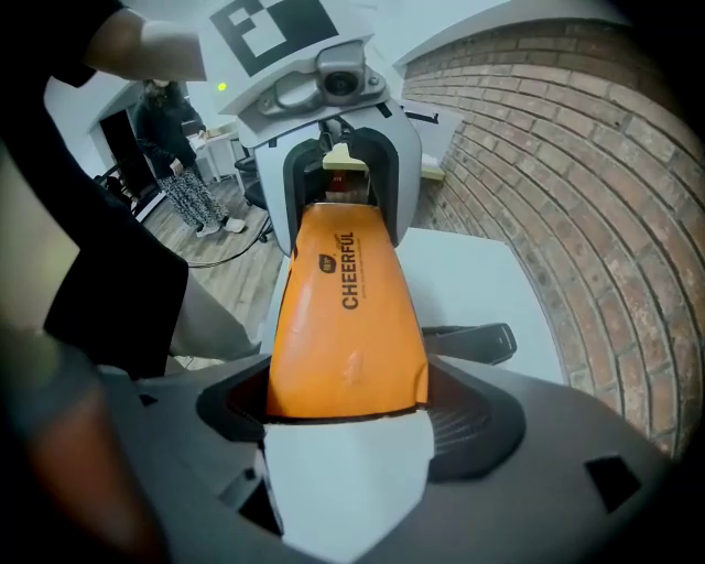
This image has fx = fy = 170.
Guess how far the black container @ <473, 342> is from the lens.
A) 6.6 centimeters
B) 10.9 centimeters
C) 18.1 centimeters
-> C)
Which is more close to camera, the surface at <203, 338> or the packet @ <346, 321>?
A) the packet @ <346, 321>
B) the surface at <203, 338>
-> A)
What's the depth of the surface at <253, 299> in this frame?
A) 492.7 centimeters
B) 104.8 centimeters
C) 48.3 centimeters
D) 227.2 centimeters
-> B)
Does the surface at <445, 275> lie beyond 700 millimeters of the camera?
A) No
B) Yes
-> A)
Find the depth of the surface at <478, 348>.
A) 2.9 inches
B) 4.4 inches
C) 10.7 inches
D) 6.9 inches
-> D)
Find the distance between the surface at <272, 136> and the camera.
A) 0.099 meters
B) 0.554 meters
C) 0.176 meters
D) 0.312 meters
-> A)
